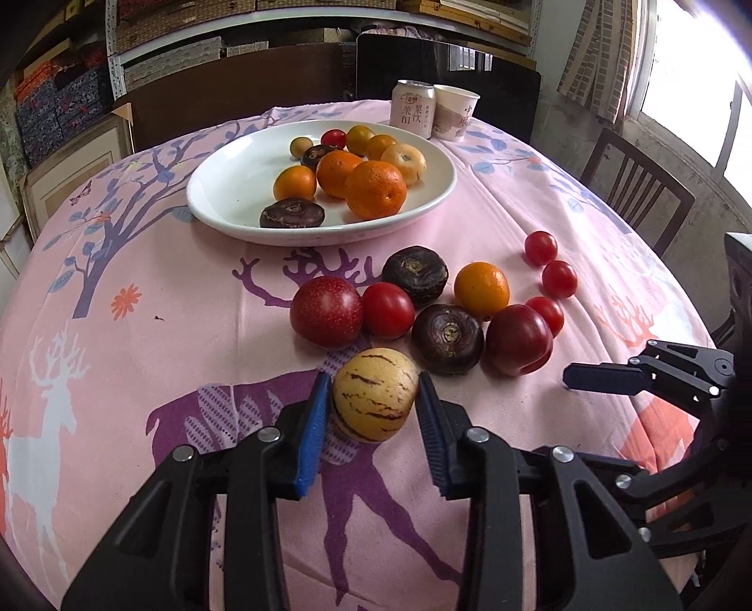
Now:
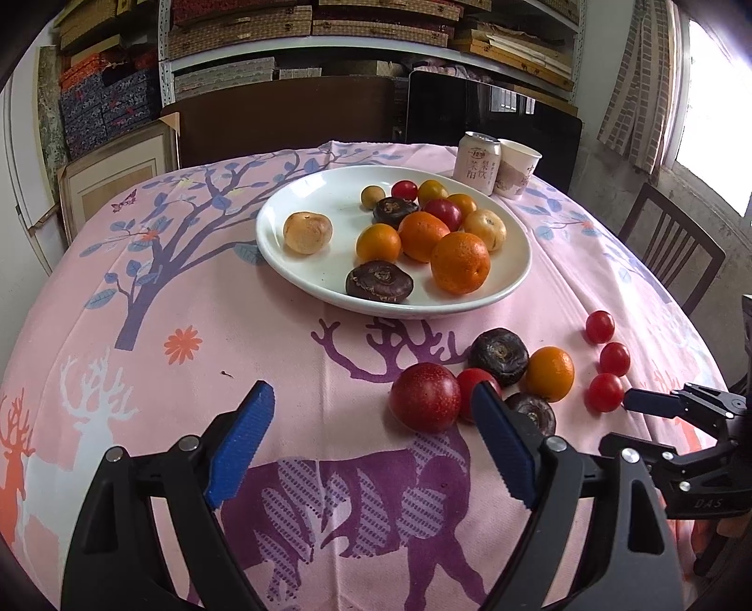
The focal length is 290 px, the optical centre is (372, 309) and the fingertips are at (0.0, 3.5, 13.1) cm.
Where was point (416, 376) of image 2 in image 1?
[310, 289]
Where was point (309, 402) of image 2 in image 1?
[225, 331]
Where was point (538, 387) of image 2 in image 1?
[461, 301]
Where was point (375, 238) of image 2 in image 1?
[289, 178]
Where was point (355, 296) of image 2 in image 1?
[264, 228]
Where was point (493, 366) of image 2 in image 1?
[404, 280]
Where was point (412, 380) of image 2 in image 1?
[307, 294]
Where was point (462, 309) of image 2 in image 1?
[369, 229]
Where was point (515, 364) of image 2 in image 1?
[430, 278]
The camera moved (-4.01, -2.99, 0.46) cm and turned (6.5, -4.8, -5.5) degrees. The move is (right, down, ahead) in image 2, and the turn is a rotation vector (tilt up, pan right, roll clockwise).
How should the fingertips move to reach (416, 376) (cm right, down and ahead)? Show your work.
Same point in image 1: (310, 289)
Lens distortion: small
With the camera's turn undone = (310, 289) rotated by (-6.5, 4.8, 5.5) degrees = (336, 317)
Disparity in x = 336 − 416 = -80 px
Pixels from centre = 336 − 372 = -36 px
Depth = (focal length × move right − pixels from centre × move ahead) / disparity = (290 × (-4.01) − (-36) × 0.46) / (-80) = (-1162.9 − (-16.56)) / (-80) = -1146.34 / (-80) = 14.3 cm
Right of the camera = (x − centre x) × depth / focal length = (416 − 372) × 14.3 / 290 = 2.2 cm
Down from the camera = (y − centre y) × depth / focal length = (376 − 309) × 14.3 / 290 = 3.3 cm
From the fingertips = (right, down, depth) − fingertips = (2.2, 3.3, 14.3) − (0.0, 3.5, 13.1) = (2.2, -0.2, 1.2) cm
Between the fingers? maybe
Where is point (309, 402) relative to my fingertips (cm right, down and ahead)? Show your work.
Same point in image 1: (225, 331)
Lens distortion: too large to triangulate
Depth ≈ 16.0 cm
Right of the camera ≈ -3.6 cm
Down from the camera ≈ 5.4 cm
From the fingertips = (right, down, depth) − fingertips = (-3.6, 5.4, 16.0) − (0.0, 3.5, 13.1) = (-3.6, 1.9, 2.9) cm
Between the fingers? no
